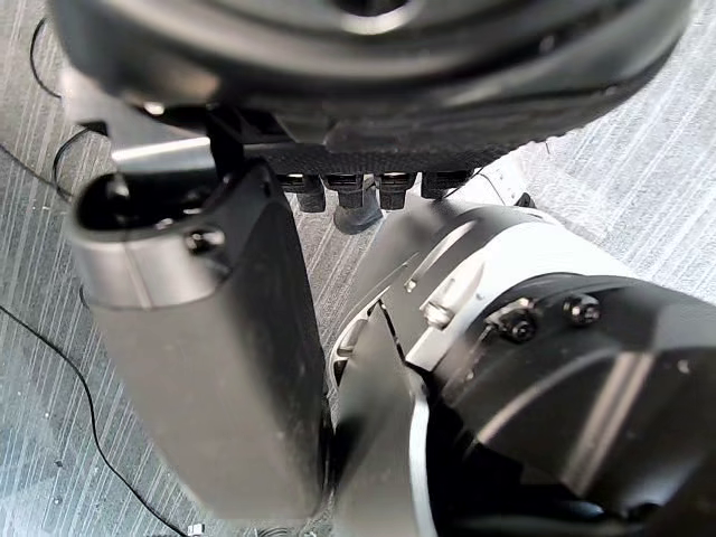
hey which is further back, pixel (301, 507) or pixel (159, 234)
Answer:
Pixel (301, 507) is the farther one.
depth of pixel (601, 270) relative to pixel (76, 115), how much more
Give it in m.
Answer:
Just about 0.107 meters.
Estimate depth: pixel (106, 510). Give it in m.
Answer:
About 0.857 meters.
